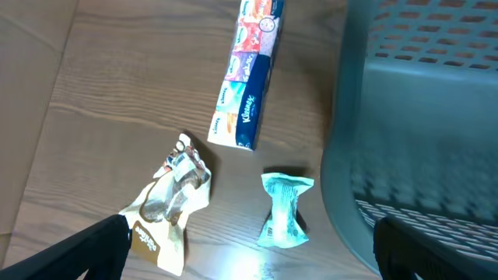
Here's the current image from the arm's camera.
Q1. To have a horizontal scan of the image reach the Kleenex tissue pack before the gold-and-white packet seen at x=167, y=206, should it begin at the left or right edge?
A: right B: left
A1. A: right

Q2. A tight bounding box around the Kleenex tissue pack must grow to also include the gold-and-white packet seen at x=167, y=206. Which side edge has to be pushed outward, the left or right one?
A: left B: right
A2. A: left

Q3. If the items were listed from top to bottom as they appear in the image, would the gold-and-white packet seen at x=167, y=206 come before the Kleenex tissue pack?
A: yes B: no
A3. B: no

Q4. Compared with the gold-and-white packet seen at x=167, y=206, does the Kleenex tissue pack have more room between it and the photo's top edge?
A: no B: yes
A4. A: no

